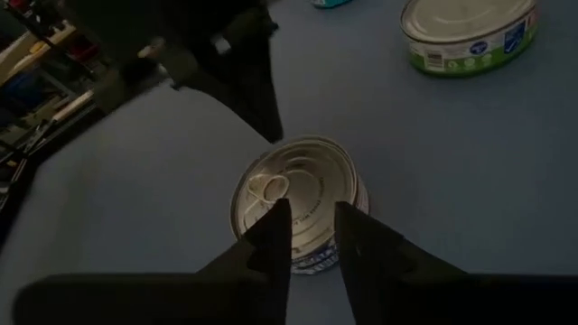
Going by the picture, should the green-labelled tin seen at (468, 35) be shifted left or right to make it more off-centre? Right.
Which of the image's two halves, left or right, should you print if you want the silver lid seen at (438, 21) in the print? Right.
